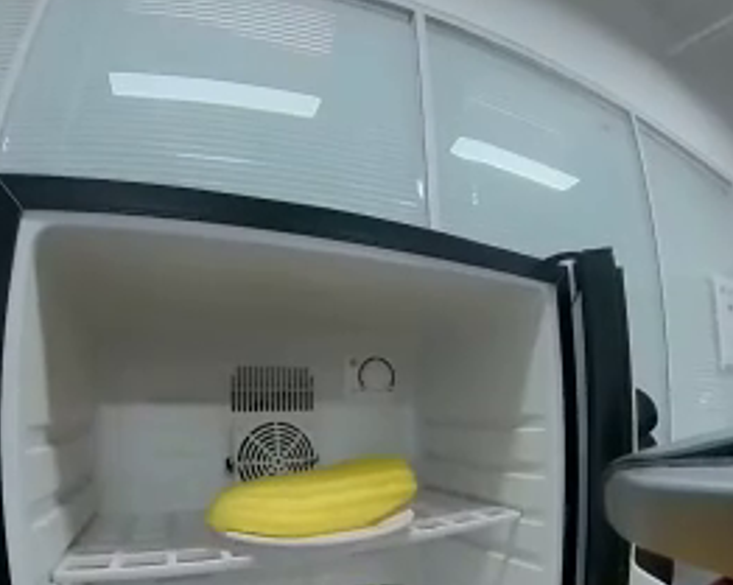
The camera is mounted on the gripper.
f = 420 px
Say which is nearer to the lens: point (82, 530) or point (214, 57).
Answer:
point (82, 530)
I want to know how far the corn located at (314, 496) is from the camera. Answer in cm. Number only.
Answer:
24.6
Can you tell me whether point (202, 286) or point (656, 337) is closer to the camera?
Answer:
point (202, 286)
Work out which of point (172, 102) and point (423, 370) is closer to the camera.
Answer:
point (423, 370)
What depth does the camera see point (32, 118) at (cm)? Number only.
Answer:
78.8
